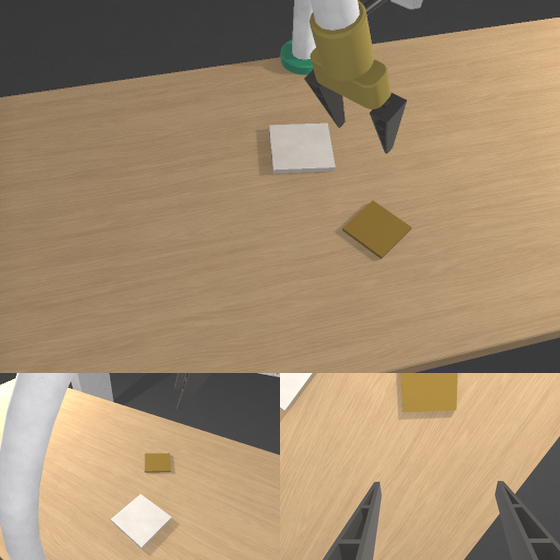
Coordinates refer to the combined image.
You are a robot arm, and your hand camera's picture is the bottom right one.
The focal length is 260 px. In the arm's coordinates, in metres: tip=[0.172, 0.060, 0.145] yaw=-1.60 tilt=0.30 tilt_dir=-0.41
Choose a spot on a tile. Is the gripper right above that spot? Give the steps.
Tile: at (429, 381)
Where the gripper would land: (411, 415)
Offset right in the picture ≈ 0.025 m
Offset up in the picture ≈ 0.047 m
Picture right, in the arm's axes = (cos(yaw), sin(yaw)) = (cos(-1.60), sin(-1.60)) = (-0.029, -1.000)
Picture up, in the arm's axes = (-sin(yaw), cos(yaw)) = (1.000, -0.029)
Move = offset right × picture right + offset up × picture up = 0.025 × (-0.029, -1.000) + 0.047 × (1.000, -0.029) = (0.046, -0.026) m
Goal = tip + move = (0.172, 0.060) + (0.046, -0.026) = (0.218, 0.034) m
Length of the move = √(0.046² + (-0.026)²) = 0.053 m
Lined up (within 0.02 m)? 0.053 ≥ 0.02, so no
